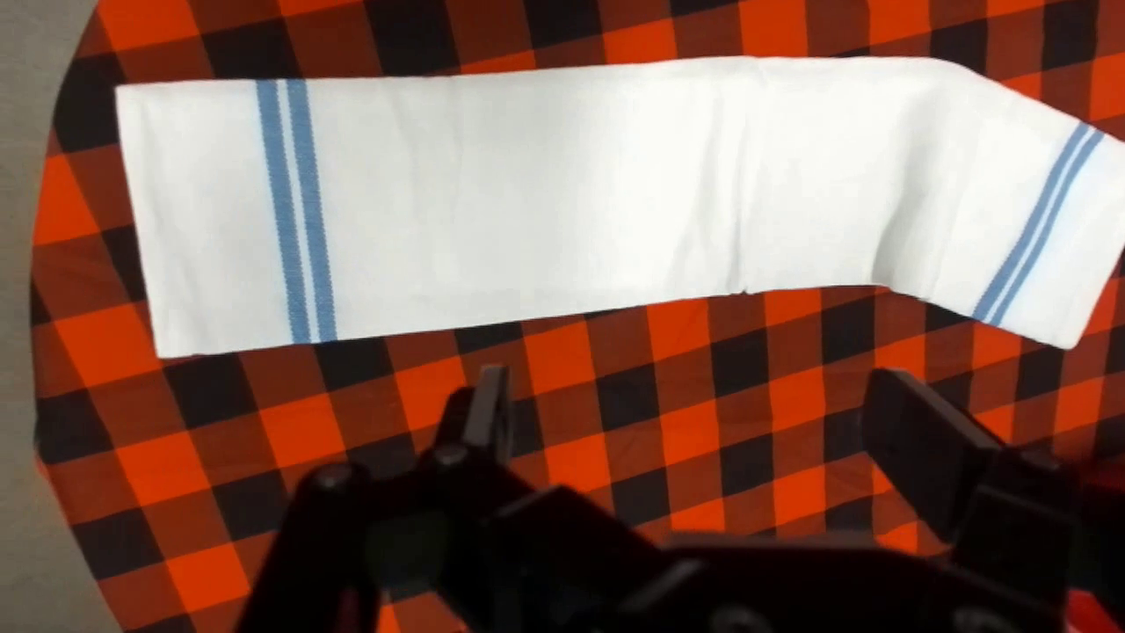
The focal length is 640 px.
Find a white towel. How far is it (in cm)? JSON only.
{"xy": [365, 207], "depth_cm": 35.1}
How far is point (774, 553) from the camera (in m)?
0.096
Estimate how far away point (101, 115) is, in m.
0.319
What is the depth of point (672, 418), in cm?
43.8
